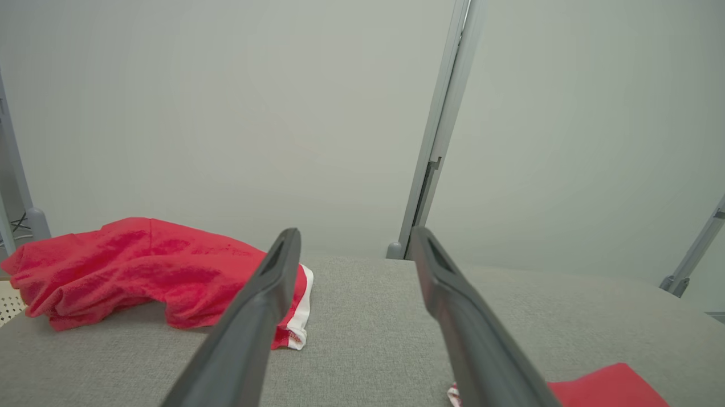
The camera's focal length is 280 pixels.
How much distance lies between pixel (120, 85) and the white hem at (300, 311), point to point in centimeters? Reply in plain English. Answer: I'd say 67.6 centimeters.
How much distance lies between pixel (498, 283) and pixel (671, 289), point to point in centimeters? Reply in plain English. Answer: I'd say 108.4 centimeters.
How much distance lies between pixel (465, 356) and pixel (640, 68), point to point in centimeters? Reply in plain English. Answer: I'd say 101.4 centimeters.
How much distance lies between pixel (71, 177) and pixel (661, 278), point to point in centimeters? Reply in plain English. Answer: I'd say 187.1 centimeters.
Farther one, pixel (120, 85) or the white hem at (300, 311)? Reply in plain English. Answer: Pixel (120, 85) is further away.
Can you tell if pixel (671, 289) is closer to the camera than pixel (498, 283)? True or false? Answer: False.
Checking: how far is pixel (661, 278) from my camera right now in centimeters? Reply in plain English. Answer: It's about 95.6 centimeters away.
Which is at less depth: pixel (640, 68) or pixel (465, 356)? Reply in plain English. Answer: Going with pixel (465, 356).
